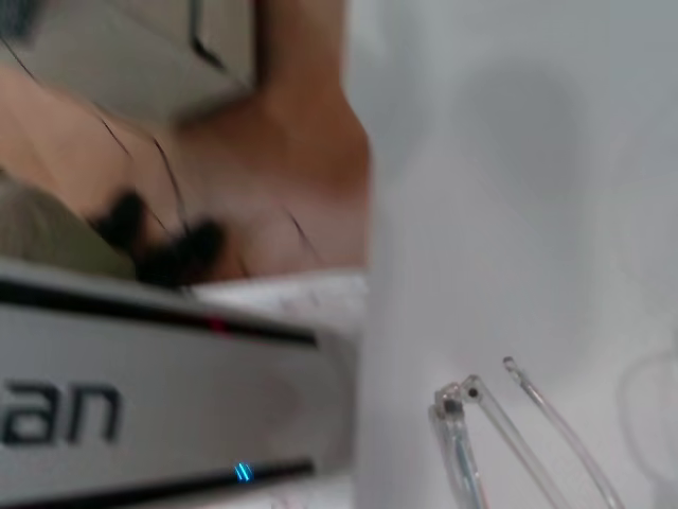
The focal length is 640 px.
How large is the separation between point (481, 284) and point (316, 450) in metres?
0.429

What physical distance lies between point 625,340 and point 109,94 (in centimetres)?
117.4

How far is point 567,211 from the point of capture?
308mm

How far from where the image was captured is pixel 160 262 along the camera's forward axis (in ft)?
4.443

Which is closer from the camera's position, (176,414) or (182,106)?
(176,414)

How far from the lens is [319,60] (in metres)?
1.243

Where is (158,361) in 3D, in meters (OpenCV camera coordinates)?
(-0.143, 0.080, 0.492)

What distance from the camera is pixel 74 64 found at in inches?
44.09

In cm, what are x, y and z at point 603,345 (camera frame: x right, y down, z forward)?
(11.5, 4.0, 29.0)

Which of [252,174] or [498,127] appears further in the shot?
[252,174]

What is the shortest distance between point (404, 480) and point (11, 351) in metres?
0.250

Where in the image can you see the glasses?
(511,435)

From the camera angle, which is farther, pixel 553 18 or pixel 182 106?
pixel 182 106

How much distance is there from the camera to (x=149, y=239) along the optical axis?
1.383 meters

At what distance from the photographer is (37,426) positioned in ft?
1.337

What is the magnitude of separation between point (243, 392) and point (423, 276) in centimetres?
30.6

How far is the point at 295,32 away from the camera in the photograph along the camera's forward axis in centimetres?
128.4

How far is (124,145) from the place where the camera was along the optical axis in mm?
1464
